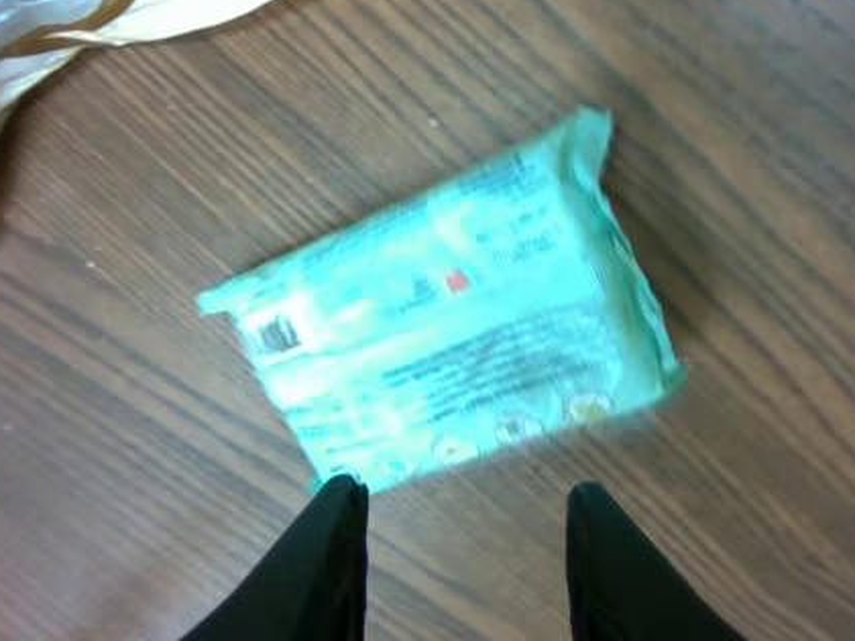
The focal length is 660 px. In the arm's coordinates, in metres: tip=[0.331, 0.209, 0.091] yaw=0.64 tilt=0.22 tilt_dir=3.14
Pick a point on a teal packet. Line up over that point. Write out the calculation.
Teal packet: at (454, 332)
Going straight down, the gripper lands at: (534, 348)
Error right in the picture: about -0.019 m
Error up in the picture: about 0.003 m
Picture right, in the arm's axes = (cos(yaw), sin(yaw)) = (cos(0.64), sin(0.64)) = (0.802, 0.597)
Picture up, in the arm's axes = (-sin(yaw), cos(yaw)) = (-0.597, 0.802)
Move = error right * picture right + error up * picture up = -0.019 * (0.802, 0.597) + 0.003 * (-0.597, 0.802) = (-0.017, -0.009) m
New position = tip + move = (0.331, 0.209) + (-0.017, -0.009) = (0.314, 0.200) m
Length of the move = sqrt((-0.017)^2 + (-0.009)^2) = 0.019 m
Lined up before moving (within 0.02 m)? 0.019 < 0.02, so yes
